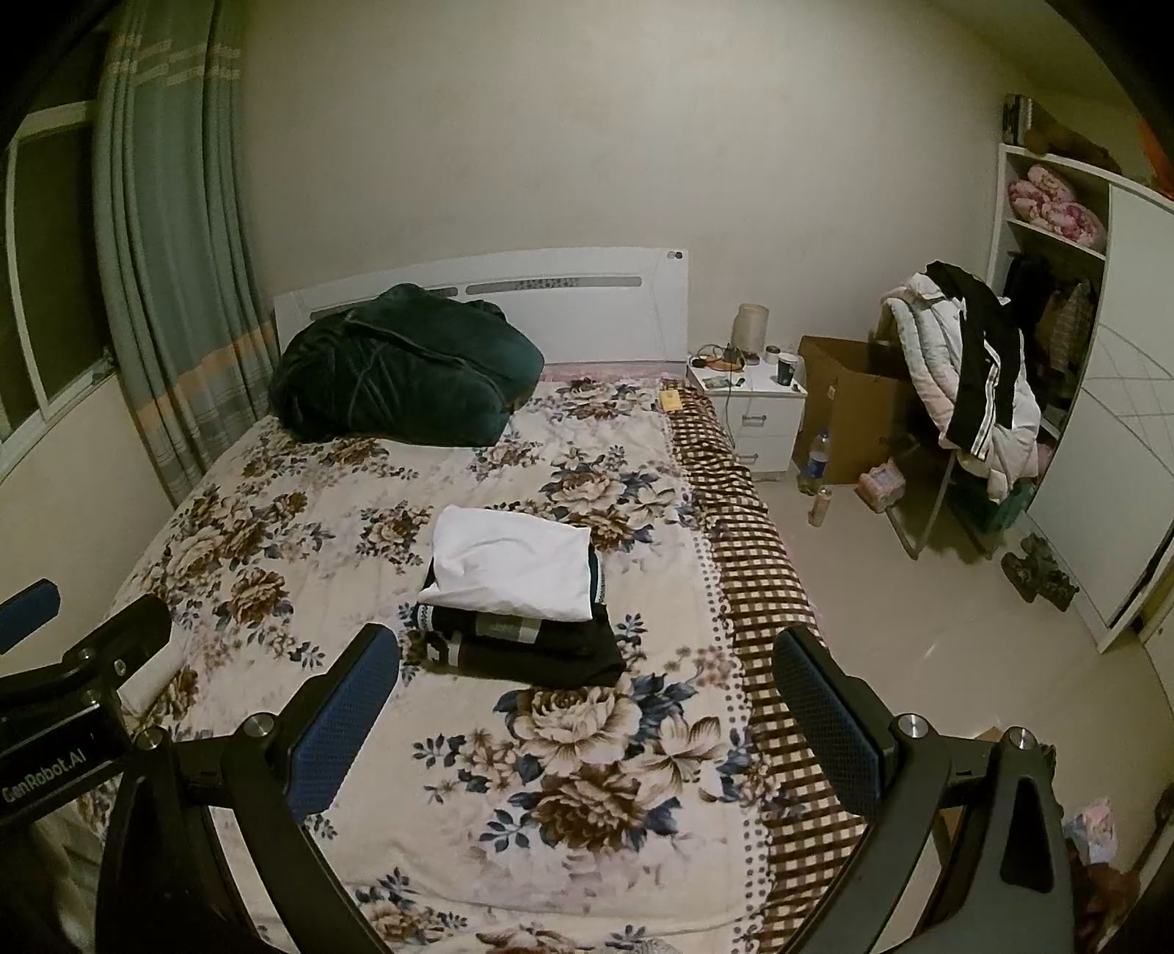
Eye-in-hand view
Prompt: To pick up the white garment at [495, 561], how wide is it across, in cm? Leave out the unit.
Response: 23.2

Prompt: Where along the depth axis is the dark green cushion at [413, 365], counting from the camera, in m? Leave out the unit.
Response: 1.118

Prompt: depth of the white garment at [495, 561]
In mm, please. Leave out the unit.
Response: 620

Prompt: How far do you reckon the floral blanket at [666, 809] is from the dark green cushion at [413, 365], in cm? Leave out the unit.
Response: 115.1

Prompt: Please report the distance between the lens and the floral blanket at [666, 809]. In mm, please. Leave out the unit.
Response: 470

